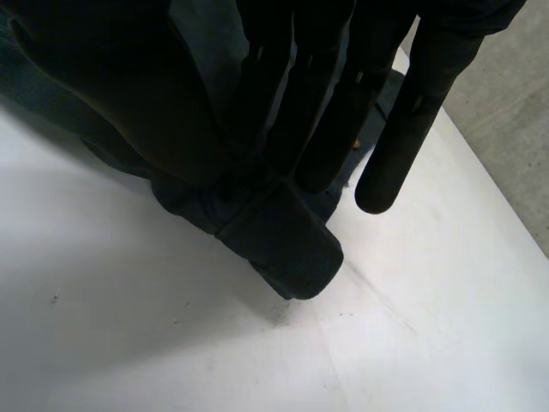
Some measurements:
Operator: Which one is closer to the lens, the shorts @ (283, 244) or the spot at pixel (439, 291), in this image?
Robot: shorts @ (283, 244)
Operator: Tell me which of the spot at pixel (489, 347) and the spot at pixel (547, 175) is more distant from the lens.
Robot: spot at pixel (547, 175)
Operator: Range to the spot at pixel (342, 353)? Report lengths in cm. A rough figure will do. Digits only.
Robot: 15
